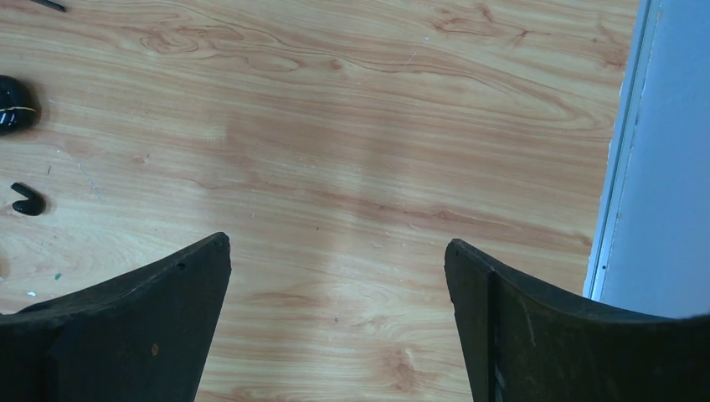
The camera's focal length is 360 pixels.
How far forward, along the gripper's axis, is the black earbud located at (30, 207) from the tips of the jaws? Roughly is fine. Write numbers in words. Ten centimetres
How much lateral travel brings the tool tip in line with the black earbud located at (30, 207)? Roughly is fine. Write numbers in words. Left: twenty-six centimetres
